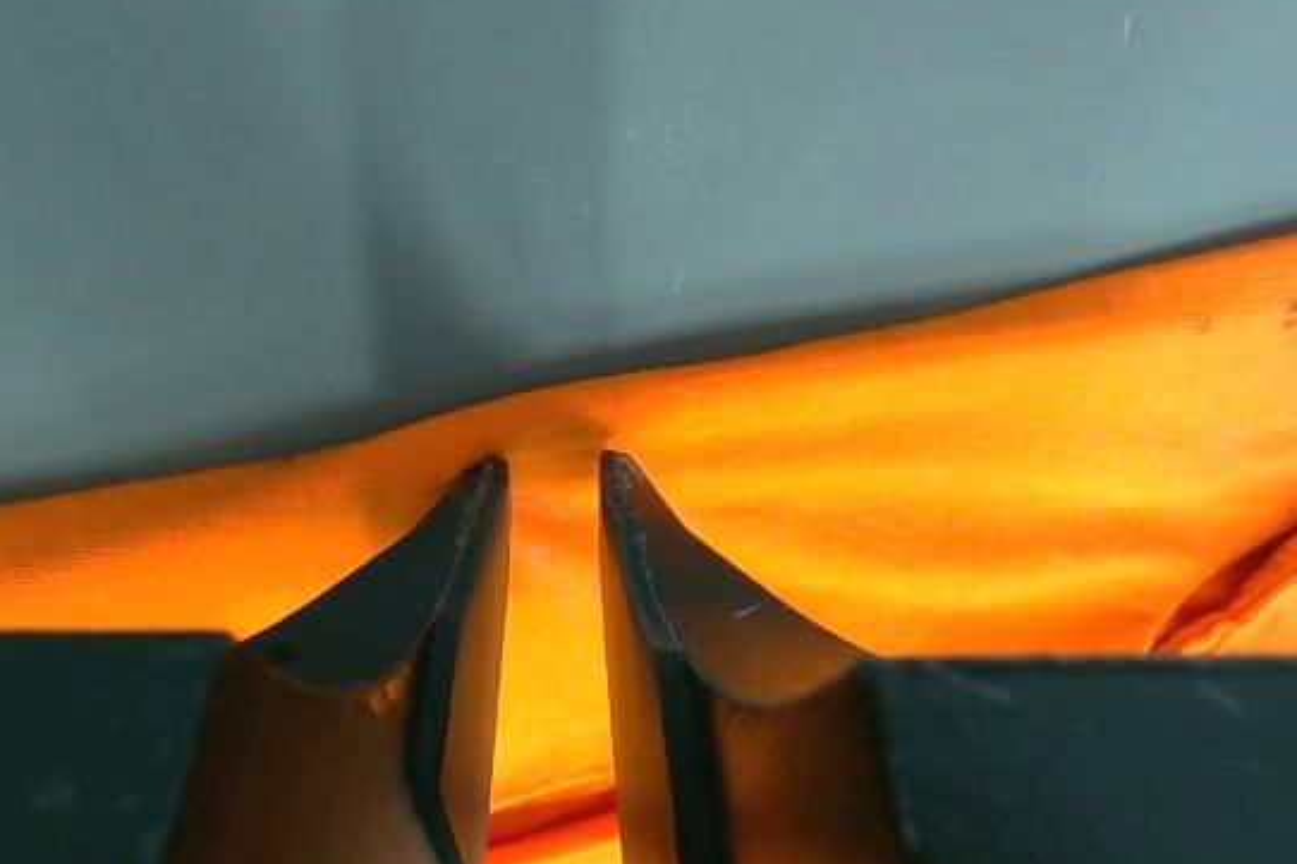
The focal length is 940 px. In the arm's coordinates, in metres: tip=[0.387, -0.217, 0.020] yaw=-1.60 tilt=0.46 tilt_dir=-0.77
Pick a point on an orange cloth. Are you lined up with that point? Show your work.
Orange cloth: at (1054, 472)
Where the gripper would land: (543, 465)
Offset right in the picture ≈ 0.110 m
Offset up in the picture ≈ -0.028 m
Picture right, in the arm's axes = (cos(yaw), sin(yaw)) = (cos(-1.60), sin(-1.60)) = (-0.029, -1.000)
Picture up, in the arm's axes = (-sin(yaw), cos(yaw)) = (1.000, -0.029)
Move = offset right * picture right + offset up * picture up = 0.110 * (-0.029, -1.000) + (-0.028) * (1.000, -0.029) = (-0.031, -0.109) m
New position = tip + move = (0.387, -0.217) + (-0.031, -0.109) = (0.356, -0.326) m
Length of the move = sqrt((-0.031)^2 + (-0.109)^2) = 0.113 m
Lined up (within 0.02 m)? 0.113 >= 0.02, so no
